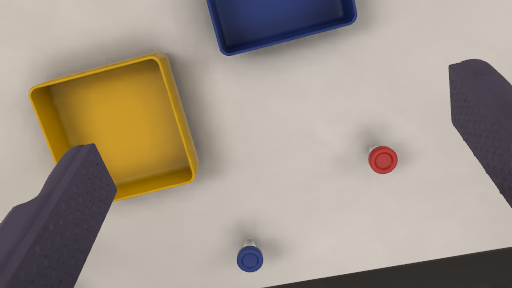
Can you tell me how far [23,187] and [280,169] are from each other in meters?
0.30

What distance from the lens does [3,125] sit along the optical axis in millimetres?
548

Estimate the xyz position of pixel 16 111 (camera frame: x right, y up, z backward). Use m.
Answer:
(-0.270, 0.037, -0.544)

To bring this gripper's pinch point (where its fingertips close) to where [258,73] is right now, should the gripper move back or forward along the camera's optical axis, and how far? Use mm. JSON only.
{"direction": "forward", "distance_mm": 385}

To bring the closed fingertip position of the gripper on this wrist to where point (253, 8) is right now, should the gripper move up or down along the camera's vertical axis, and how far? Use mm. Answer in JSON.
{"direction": "up", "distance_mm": 141}

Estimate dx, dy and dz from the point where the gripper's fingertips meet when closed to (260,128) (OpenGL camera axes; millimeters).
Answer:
(1, 14, -403)

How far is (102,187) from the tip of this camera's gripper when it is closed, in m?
0.06

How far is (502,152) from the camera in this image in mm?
111

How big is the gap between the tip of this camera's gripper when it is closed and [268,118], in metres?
0.40

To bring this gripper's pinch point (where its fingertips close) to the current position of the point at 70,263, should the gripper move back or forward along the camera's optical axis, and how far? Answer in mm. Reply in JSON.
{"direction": "back", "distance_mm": 24}

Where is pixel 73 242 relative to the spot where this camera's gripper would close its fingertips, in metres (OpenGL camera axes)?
(-0.054, -0.031, 0.021)

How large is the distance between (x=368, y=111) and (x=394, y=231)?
0.16 m

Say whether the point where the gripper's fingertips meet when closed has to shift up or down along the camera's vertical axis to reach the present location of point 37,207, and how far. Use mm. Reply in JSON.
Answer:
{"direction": "down", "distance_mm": 20}

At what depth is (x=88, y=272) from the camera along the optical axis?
0.60 metres

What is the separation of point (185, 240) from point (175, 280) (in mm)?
58

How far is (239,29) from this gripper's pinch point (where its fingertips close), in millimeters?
388

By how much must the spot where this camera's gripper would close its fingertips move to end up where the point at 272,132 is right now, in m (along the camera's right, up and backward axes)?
(0.015, 0.010, -0.404)

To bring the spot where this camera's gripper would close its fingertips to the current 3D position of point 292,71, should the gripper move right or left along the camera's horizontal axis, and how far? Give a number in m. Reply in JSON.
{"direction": "right", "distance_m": 0.036}

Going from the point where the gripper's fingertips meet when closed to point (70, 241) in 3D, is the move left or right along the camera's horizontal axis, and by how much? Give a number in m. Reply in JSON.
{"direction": "left", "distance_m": 0.054}

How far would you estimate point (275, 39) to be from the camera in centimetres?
49.8
